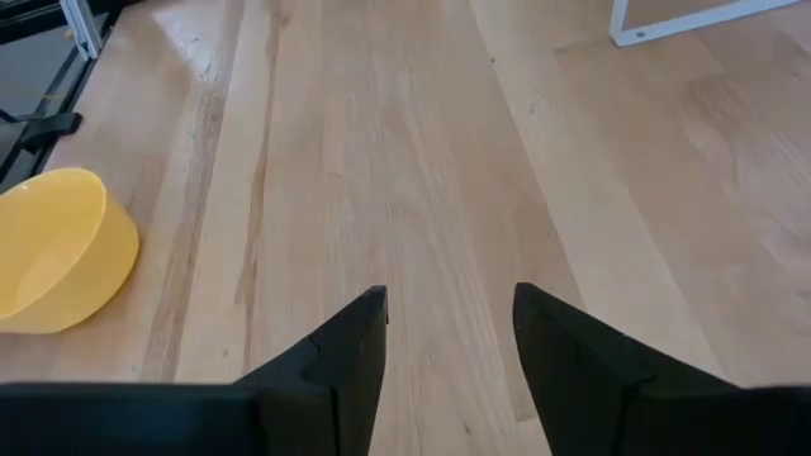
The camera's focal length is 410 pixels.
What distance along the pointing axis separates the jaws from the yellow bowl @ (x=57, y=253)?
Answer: It's 7.4 inches.
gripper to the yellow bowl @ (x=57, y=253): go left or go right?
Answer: My answer: left.
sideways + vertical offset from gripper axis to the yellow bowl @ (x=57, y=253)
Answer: You'd move 11.0 inches to the left and 2.8 inches down.
